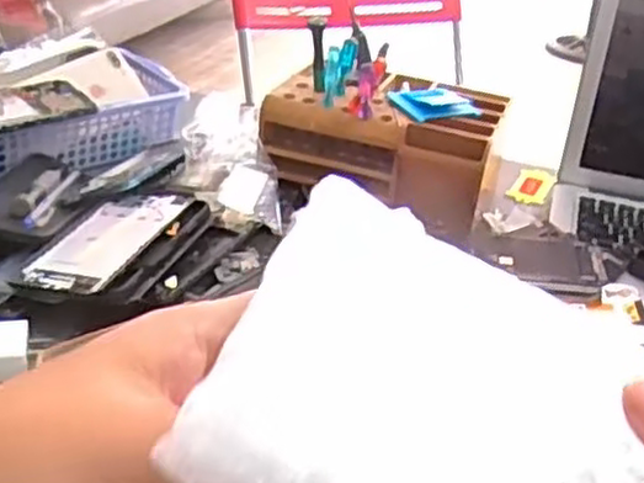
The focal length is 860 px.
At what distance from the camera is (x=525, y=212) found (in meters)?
0.83

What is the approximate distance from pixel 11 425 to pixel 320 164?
1.857 feet

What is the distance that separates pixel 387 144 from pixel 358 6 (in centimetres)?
92.9

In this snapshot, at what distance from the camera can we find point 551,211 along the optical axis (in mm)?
826

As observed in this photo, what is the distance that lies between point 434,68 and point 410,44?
0.06 meters

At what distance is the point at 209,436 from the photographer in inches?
7.71

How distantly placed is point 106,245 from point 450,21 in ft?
3.73

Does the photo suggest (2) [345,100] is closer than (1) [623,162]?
Yes

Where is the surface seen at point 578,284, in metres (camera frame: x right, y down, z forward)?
(0.208, 0.034, 0.690)

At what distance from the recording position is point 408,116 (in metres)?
0.76

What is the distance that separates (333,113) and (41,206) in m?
0.26

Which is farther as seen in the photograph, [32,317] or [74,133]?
[74,133]

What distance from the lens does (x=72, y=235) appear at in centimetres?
66.5

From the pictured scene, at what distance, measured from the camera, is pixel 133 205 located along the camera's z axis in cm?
70.5

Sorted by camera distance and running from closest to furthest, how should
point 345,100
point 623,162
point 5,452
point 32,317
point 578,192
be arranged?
point 5,452, point 32,317, point 345,100, point 578,192, point 623,162

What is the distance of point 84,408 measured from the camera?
0.763 ft

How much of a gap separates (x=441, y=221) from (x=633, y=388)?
54.3 centimetres

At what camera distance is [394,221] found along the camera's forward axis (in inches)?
10.47

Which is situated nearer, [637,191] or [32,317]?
[32,317]

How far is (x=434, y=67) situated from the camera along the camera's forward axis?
166.4 cm

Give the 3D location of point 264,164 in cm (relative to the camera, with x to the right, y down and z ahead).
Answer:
(-5.1, -6.8, 76.6)

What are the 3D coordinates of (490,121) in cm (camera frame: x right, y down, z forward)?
(15.3, -10.9, 77.5)

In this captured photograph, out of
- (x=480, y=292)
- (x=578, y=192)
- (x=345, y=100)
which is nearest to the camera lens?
(x=480, y=292)
